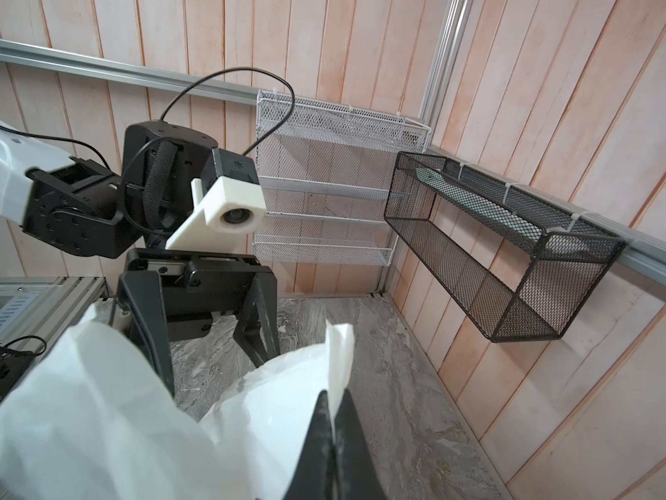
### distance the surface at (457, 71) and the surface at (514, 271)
0.409m

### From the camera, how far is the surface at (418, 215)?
0.612m

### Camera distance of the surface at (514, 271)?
0.456m

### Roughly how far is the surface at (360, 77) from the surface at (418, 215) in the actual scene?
0.304m

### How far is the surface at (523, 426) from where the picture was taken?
0.433m

